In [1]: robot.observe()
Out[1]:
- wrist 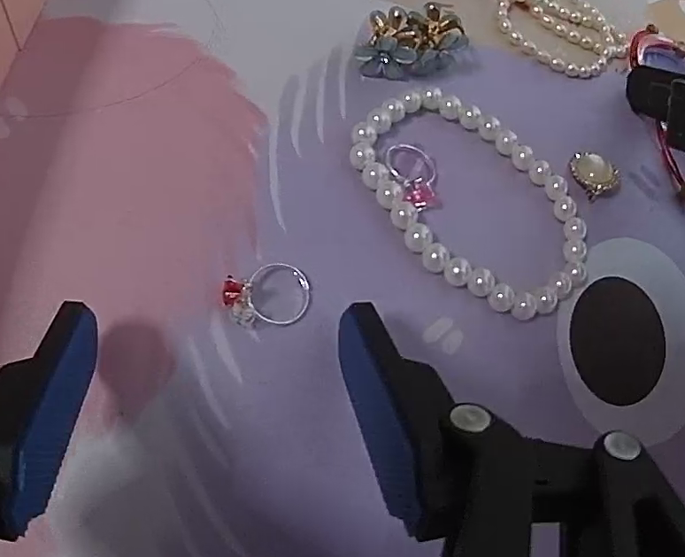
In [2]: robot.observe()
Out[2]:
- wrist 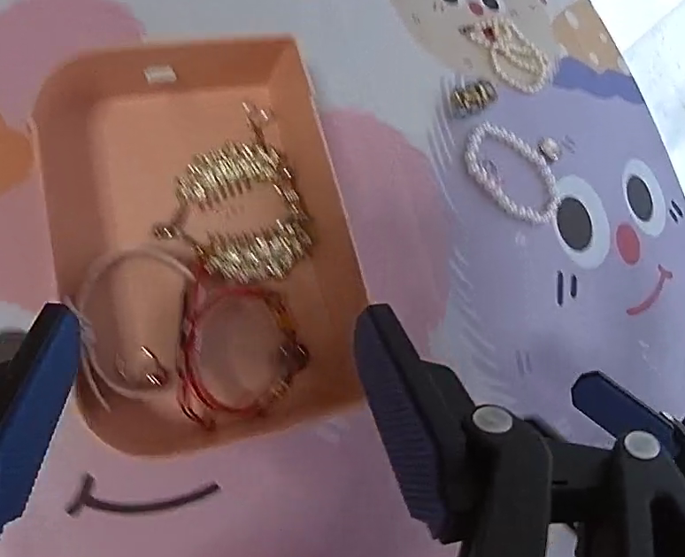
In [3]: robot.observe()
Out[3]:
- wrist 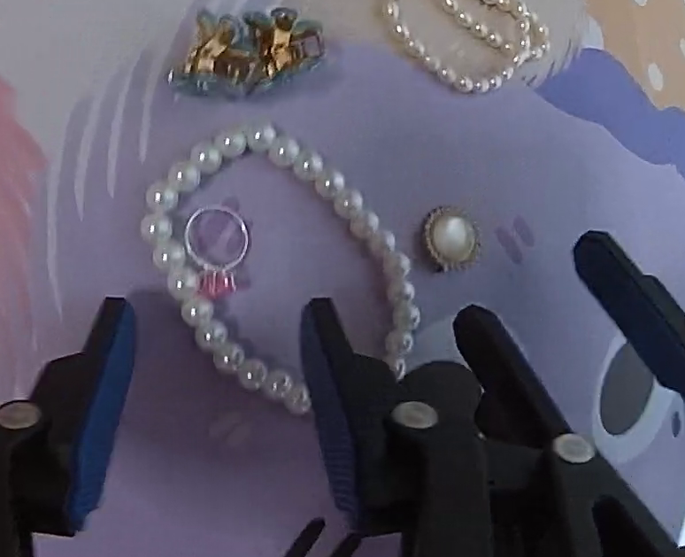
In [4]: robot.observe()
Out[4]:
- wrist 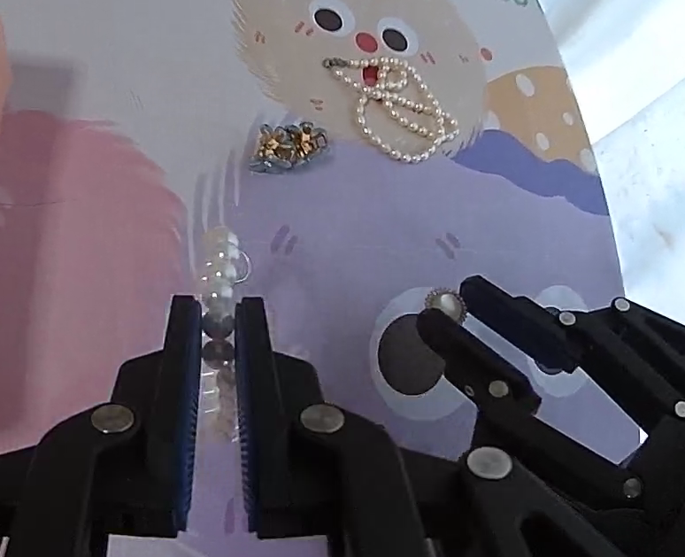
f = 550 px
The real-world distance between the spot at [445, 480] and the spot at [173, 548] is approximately 179mm.
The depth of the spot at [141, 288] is 224mm.
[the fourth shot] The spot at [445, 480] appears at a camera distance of 76mm.
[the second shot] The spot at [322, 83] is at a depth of 311mm.
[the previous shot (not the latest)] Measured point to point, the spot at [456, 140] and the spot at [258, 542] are 134mm apart.
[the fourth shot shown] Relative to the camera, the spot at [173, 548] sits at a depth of 208mm.
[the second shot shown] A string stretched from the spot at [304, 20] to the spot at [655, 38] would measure 357mm.
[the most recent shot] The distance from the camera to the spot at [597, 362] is 192mm.
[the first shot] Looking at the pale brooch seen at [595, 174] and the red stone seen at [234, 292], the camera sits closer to the red stone.
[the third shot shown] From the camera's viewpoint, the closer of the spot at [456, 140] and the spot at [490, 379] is the spot at [490, 379].
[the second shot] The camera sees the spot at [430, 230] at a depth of 320mm.
